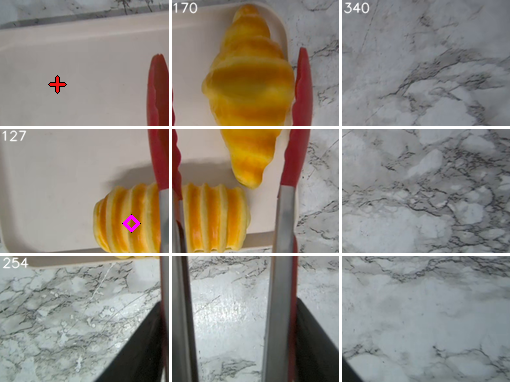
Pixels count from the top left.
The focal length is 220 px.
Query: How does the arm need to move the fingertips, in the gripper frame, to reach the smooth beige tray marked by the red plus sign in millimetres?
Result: Left: 175 mm, up: 78 mm, forward: 181 mm
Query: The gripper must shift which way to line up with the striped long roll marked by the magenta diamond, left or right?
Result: Left
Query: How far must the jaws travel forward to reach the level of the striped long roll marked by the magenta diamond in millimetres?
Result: 98 mm
